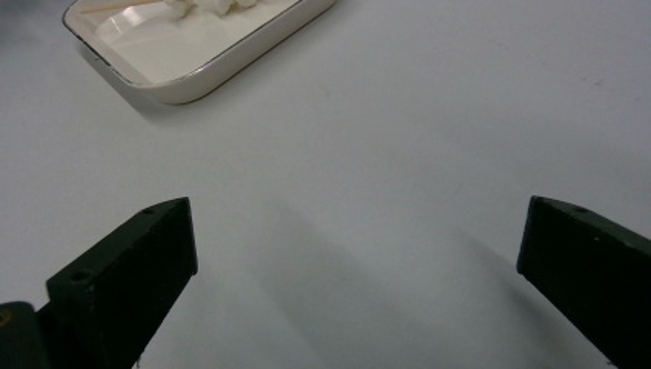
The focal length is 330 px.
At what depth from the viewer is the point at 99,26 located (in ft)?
0.770

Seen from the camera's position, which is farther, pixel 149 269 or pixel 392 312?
pixel 392 312

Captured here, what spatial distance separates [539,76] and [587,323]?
11.9 centimetres

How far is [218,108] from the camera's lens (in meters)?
0.170

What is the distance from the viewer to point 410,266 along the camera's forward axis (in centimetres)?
11.0

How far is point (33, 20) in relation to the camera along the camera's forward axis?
0.266 meters

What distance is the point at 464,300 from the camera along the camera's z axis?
10.2 centimetres

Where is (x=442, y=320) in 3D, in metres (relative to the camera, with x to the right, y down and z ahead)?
(0.035, 0.041, 0.100)

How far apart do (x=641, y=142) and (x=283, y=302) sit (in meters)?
0.142

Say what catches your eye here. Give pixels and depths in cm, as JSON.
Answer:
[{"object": "tray", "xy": [191, 85], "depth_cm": 16.4}]

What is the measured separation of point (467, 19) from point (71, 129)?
22.3 centimetres

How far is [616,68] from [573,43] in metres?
0.022

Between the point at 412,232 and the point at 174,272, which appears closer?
the point at 174,272

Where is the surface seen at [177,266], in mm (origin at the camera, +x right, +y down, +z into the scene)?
(-36, 20, 82)

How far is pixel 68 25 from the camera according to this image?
0.688 ft

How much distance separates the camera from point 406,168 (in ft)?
0.434

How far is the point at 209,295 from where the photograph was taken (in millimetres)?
115
